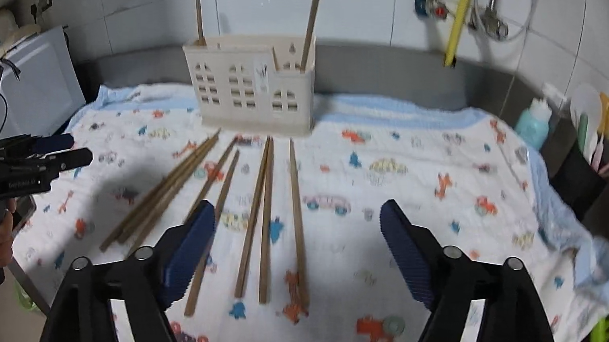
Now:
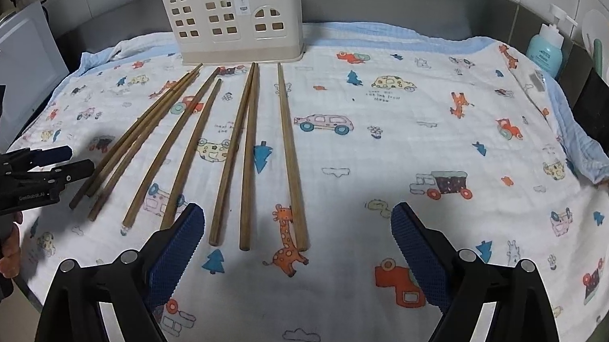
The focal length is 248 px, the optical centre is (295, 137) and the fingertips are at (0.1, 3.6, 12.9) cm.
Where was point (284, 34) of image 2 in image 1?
[297, 113]
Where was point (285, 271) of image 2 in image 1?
[291, 320]
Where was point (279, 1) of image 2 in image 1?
[295, 86]
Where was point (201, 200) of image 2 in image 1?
[227, 261]
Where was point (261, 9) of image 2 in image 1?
[279, 90]
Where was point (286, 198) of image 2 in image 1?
[294, 266]
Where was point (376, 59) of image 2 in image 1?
[376, 138]
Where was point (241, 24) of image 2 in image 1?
[259, 101]
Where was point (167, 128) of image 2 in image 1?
[191, 192]
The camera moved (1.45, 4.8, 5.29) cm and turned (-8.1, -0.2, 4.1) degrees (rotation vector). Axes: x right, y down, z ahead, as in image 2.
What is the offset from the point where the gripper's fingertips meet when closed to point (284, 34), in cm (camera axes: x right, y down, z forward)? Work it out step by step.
Same point in image 1: (297, 113)
Lens distortion: too large to triangulate
Depth ≈ 29.9 cm
Right of the camera ≈ -1.5 cm
Down from the camera ≈ -13.3 cm
Offset = (right, down, depth) - fingertips = (-1.5, -13.3, 29.9) - (0.1, 3.6, 12.9) = (-1.6, -16.9, 17.0) cm
Would closing now pinch that exact spot? no
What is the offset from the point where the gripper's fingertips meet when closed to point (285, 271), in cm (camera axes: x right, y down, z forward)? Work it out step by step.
Same point in image 1: (291, 320)
Lens distortion: too large to triangulate
Depth ≈ 14.5 cm
Right of the camera ≈ -0.7 cm
Down from the camera ≈ 8.7 cm
Offset = (right, down, depth) - fingertips = (-0.7, 8.7, 14.5) - (0.1, 3.6, 12.9) = (-0.8, 5.1, 1.6) cm
Would closing now pinch that exact spot? no
